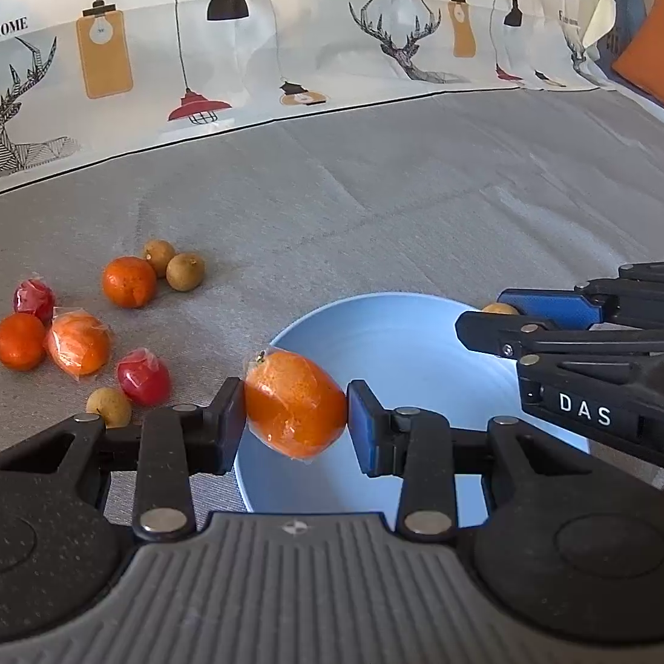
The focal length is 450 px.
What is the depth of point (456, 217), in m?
0.405
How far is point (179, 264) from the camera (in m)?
0.313
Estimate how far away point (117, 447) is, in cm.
8.8
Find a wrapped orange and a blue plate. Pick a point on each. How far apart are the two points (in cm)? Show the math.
Wrapped orange: pixel (295, 401), depth ≈ 13.9 cm
Blue plate: pixel (408, 344), depth ≈ 28.4 cm
Offset in the image plane ≈ 7.2 cm
Depth offset = 28.4 - 13.9 = 14.5 cm
Straight-line distance = √(offset in the image plane² + depth offset²) = √(7.2² + 14.5²) = 16.2 cm
